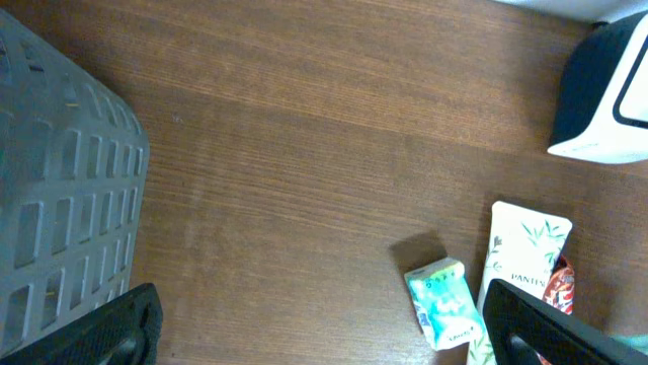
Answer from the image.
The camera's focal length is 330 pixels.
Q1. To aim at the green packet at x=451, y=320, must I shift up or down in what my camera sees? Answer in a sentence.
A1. It's down.

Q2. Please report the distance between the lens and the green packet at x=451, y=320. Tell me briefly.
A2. Estimated at 29.7cm.

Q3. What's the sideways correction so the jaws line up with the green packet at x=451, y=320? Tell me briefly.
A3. 11.5cm to the right.

